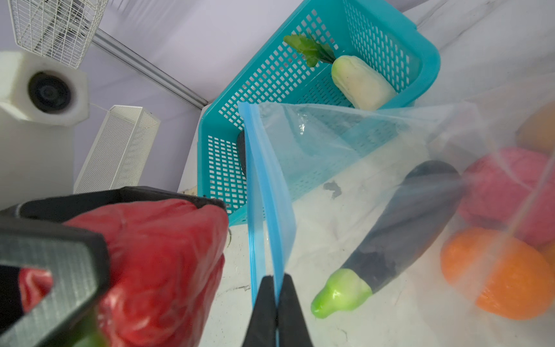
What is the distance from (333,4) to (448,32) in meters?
0.165

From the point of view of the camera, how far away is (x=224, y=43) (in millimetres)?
509

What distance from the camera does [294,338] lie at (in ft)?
0.213

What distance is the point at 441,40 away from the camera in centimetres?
28.6

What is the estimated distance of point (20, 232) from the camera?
0.063 m

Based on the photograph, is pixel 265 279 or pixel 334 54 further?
pixel 334 54

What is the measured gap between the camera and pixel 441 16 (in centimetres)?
29.6

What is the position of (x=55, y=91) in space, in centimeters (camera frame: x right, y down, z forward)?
(-12.4, -4.3, 11.7)

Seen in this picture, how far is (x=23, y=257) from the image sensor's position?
0.063m

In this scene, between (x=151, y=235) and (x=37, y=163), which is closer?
(x=151, y=235)

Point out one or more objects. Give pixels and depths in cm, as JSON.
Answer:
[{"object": "blue zipper", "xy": [267, 189], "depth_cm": 9.3}]

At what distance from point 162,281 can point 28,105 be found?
0.378ft

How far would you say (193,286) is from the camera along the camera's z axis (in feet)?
0.270

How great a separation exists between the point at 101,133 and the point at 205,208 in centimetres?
61.1

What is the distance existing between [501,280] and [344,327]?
0.157 m

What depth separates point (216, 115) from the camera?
0.449 meters

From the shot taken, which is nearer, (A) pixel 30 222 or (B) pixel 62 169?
(A) pixel 30 222

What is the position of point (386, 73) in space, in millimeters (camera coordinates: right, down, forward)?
(145, -124, 284)
